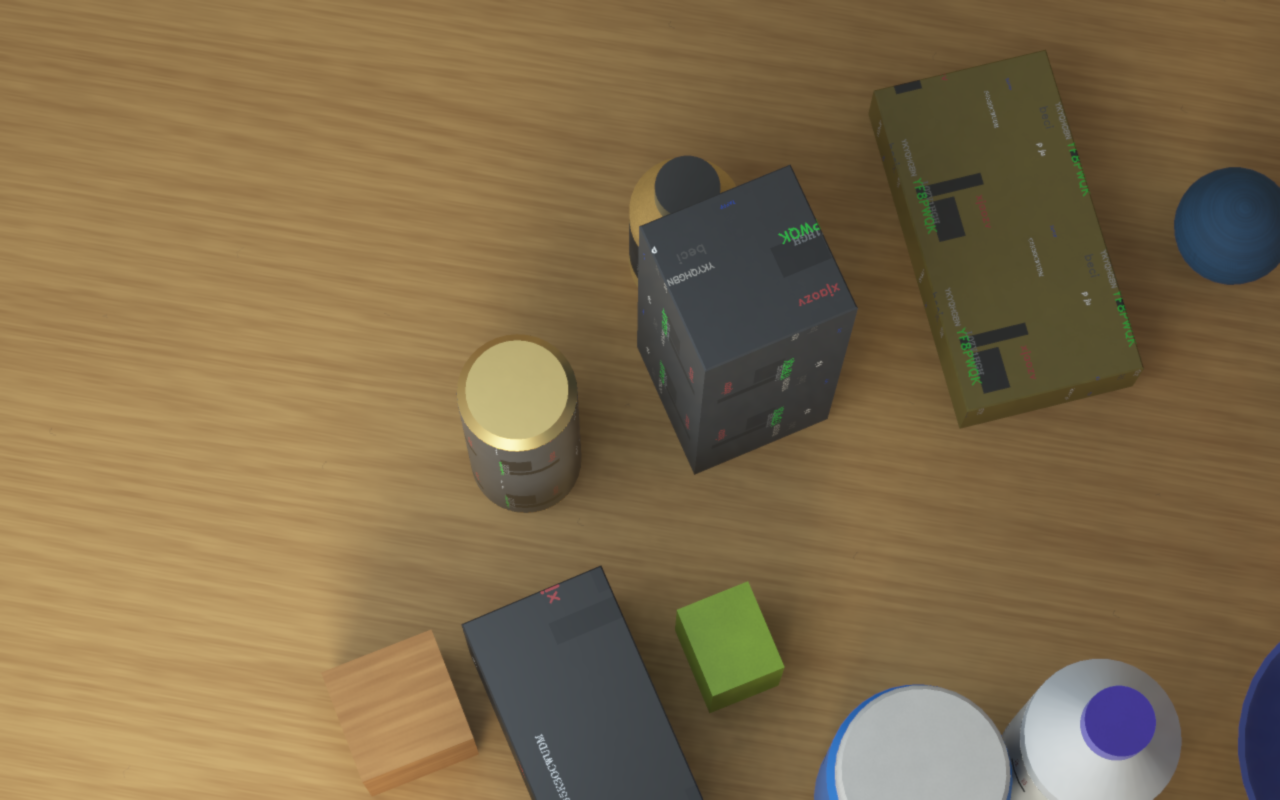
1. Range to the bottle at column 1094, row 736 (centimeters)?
123 cm from the camera.
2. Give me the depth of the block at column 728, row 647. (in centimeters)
Estimated at 134 cm.
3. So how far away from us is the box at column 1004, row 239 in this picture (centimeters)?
141 cm from the camera.
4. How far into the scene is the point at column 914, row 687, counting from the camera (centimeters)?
I'd estimate 128 cm.
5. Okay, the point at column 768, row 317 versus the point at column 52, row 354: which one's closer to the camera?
The point at column 768, row 317 is closest.
